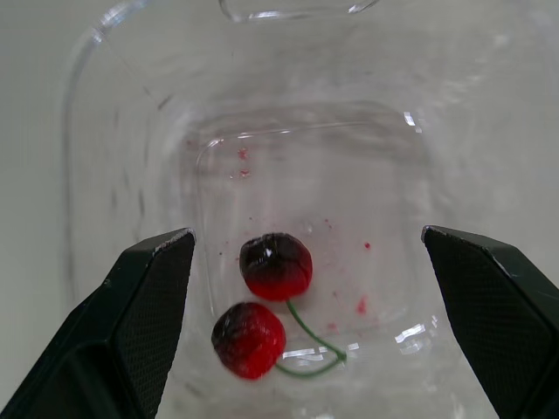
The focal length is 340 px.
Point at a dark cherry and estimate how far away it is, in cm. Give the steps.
Location: (274, 261)
Endpoints: (243, 279), (309, 254)
Apparent size = sqrt((309 - 243)^2 + (279 - 254)^2) = 71 px
True size ≈ 3.1 cm
Distance = focal length * true size / apparent size = 340 * 3.1 / 71 = 14.8 cm
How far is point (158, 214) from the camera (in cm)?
17.0
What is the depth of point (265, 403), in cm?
16.3
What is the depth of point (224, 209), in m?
0.171
